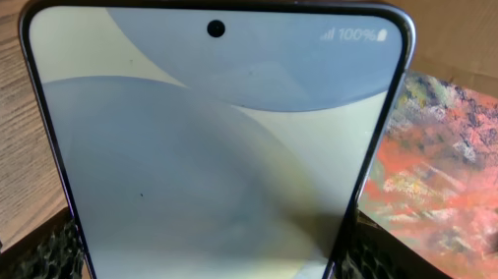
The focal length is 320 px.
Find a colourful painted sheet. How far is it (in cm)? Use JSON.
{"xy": [446, 195], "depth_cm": 94.4}
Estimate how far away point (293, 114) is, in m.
0.07
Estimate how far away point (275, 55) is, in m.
0.06
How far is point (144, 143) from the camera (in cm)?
7.4
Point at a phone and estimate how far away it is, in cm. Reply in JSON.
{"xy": [217, 93], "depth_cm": 6.6}
